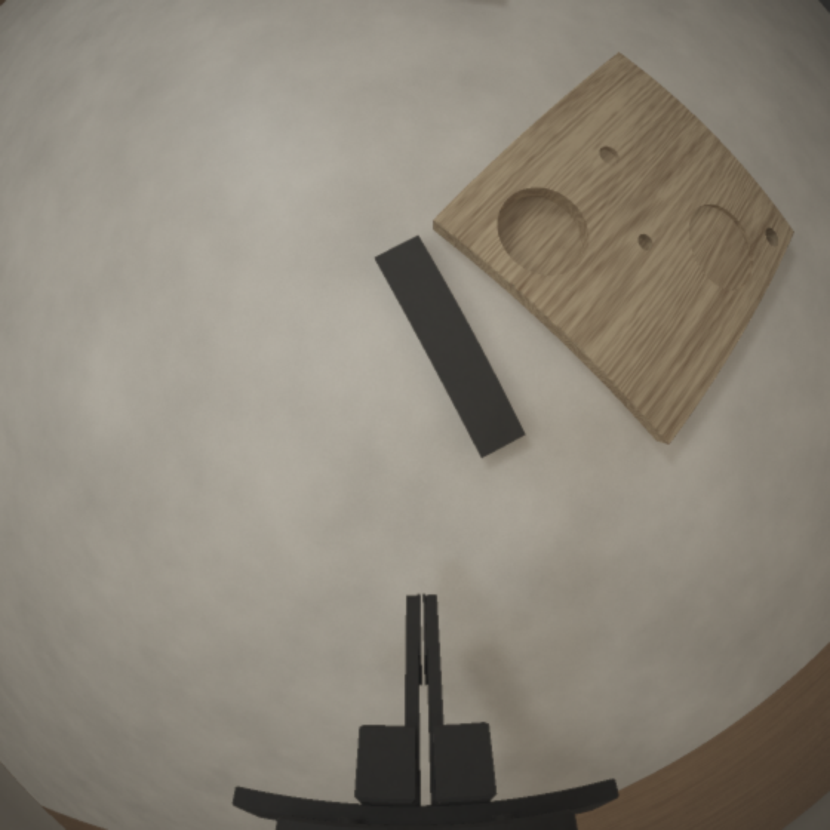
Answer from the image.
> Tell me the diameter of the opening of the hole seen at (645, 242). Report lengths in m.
0.007 m
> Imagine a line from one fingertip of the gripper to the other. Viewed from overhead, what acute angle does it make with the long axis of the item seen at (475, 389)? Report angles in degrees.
63°
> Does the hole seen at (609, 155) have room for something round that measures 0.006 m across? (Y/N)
Y
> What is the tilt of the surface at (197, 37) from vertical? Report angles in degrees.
90°
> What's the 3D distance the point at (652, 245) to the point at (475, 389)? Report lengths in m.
0.098 m
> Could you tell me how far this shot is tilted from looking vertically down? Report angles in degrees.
5°
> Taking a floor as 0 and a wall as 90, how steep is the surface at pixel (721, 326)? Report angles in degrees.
0°
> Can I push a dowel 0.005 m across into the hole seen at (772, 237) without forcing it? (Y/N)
Y
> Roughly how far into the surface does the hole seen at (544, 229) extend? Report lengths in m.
0.009 m
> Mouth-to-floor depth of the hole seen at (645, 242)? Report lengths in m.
0.005 m
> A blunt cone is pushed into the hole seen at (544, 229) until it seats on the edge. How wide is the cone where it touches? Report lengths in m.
0.037 m
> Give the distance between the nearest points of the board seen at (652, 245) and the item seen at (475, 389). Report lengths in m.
0.007 m
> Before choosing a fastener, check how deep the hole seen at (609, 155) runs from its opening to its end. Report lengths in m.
0.003 m
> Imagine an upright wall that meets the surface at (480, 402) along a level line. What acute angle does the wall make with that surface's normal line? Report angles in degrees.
0°
